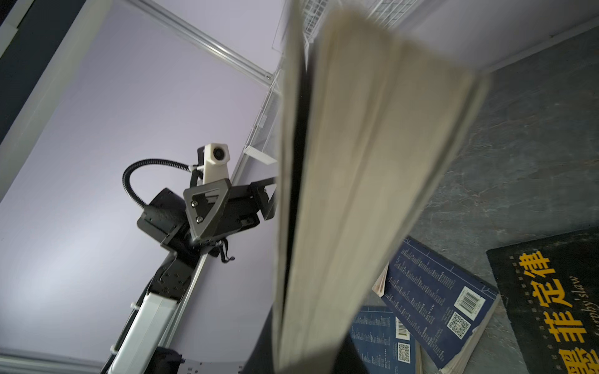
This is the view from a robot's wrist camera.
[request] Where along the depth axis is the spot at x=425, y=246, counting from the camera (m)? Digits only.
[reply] 0.419
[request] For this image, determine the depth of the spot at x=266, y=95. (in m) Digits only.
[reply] 0.761
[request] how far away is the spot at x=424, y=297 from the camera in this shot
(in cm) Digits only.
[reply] 37.1
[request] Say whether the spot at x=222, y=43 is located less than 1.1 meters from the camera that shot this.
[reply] yes
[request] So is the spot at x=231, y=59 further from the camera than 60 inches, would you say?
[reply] no
